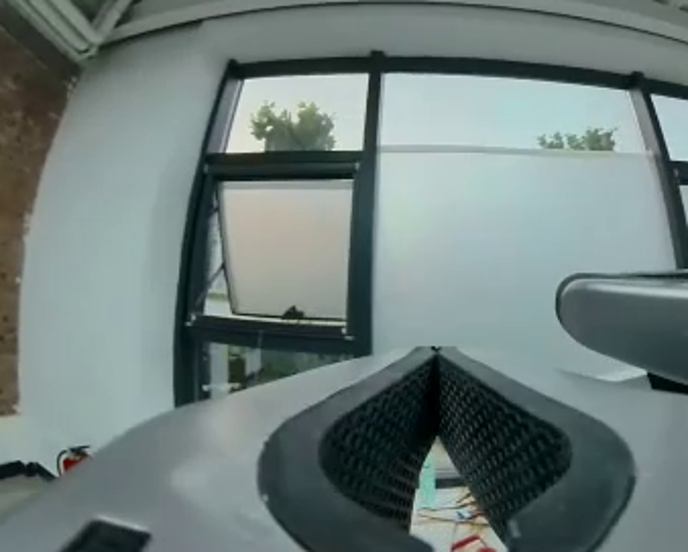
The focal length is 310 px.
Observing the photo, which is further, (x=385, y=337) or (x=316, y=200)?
(x=316, y=200)

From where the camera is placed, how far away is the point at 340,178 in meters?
1.478

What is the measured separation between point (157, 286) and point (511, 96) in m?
2.060

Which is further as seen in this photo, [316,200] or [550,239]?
[316,200]

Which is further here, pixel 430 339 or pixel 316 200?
pixel 316 200

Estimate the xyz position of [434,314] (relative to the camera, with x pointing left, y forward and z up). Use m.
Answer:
(-0.397, 1.370, -0.184)

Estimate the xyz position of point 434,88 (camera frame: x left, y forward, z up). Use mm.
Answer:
(-466, 1437, 1030)

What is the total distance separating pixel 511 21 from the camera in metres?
1.038

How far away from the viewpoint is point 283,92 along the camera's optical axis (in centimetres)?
165.8

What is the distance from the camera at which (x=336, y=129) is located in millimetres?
1559

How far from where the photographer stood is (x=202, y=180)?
159.3cm

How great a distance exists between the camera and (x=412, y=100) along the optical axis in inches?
57.48

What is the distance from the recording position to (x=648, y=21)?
751mm

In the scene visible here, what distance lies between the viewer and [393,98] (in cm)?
148.2

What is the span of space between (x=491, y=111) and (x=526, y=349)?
1264mm

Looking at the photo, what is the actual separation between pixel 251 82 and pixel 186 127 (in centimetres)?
56.2

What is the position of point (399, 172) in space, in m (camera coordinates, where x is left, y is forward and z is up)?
(-0.264, 1.441, 0.507)

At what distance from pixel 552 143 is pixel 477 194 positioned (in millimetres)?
553

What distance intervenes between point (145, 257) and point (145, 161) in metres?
0.457

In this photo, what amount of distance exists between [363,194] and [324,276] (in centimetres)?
54.6

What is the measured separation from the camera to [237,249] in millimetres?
1806
